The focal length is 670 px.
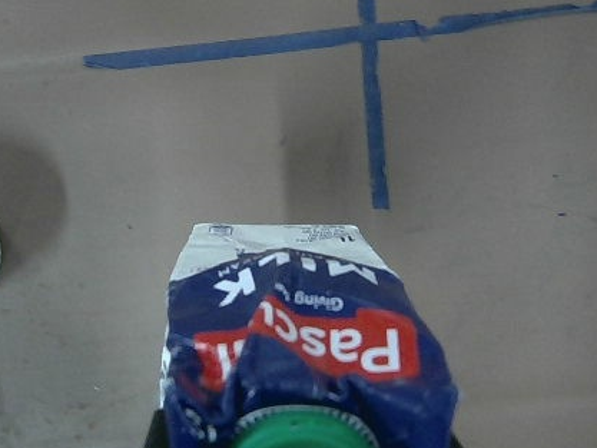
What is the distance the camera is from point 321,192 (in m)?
0.40

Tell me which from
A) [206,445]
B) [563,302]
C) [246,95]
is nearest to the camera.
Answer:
[206,445]

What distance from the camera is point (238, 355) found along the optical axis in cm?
14.5

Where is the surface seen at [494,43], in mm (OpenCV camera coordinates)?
(113, -105, 393)

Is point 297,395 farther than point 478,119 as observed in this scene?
No

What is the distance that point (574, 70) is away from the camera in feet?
1.31

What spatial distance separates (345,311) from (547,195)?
0.952 feet

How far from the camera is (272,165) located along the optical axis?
0.40 metres

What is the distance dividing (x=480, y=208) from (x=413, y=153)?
53mm

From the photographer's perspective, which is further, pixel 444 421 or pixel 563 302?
pixel 563 302

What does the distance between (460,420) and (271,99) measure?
236mm

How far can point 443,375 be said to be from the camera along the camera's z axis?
14.4 centimetres

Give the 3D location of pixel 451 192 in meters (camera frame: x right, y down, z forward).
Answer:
(0.091, -0.019, 0.407)

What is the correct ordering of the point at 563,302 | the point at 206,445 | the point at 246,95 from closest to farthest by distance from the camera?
the point at 206,445
the point at 246,95
the point at 563,302

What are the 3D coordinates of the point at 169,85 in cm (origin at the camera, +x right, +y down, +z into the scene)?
(-7.5, -8.1, 38.2)

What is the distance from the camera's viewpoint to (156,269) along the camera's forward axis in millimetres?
401

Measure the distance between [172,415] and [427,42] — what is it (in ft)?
1.01

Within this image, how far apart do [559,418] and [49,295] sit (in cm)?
33.1

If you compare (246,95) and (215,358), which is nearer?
(215,358)

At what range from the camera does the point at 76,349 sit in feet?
1.33

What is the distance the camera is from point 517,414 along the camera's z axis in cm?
43.8

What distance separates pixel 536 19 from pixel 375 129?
0.362ft

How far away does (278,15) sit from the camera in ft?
1.24
